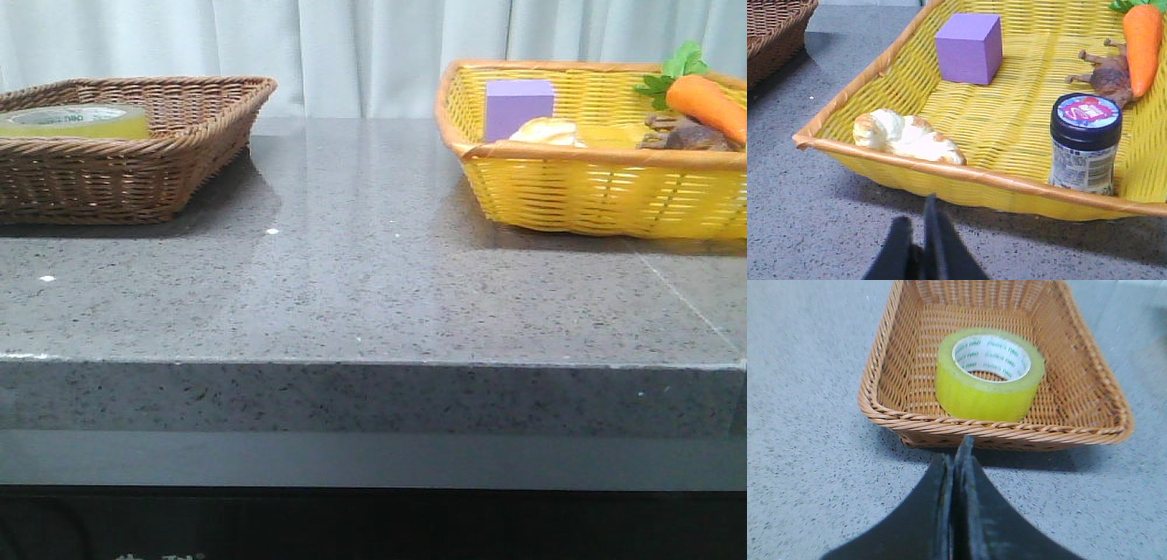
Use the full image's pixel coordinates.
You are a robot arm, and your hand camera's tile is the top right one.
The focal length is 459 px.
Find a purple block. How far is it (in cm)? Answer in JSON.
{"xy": [968, 47], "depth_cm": 50.9}
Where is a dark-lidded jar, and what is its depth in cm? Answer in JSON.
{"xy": [1085, 143], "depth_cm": 31.9}
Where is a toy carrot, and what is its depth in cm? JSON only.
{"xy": [1143, 41], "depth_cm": 46.9}
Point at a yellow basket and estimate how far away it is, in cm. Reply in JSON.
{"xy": [887, 164], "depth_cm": 34.6}
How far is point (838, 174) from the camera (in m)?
0.44
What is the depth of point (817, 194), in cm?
41.7
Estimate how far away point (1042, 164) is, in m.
0.41
